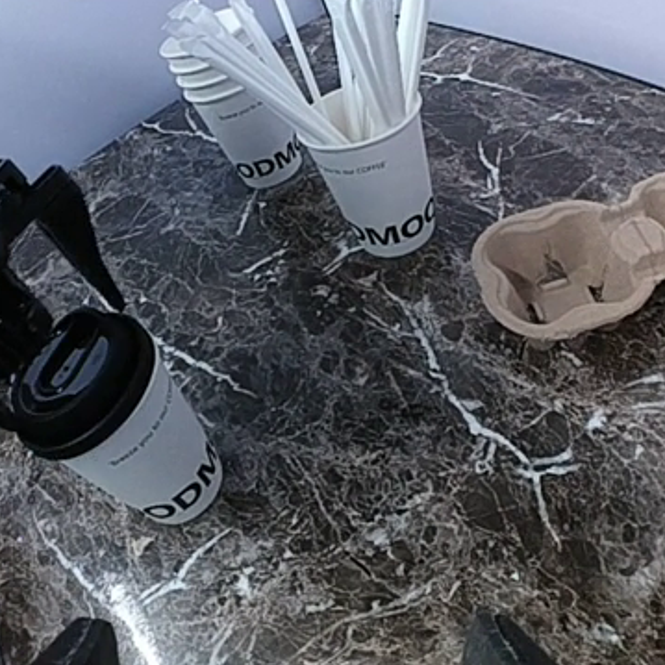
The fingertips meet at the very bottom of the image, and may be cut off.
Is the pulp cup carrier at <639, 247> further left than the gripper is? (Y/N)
N.
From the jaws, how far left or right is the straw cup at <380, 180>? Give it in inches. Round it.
2 inches to the right.
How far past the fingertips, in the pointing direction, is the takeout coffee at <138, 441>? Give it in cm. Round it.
About 20 centimetres.
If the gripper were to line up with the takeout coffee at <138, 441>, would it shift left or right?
Left.
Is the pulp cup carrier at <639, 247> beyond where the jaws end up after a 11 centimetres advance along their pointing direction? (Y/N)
Y.
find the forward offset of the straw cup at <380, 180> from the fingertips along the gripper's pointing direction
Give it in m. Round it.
About 0.35 metres.
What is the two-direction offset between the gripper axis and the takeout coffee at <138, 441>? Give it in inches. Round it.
3 inches to the left; 4 inches down.
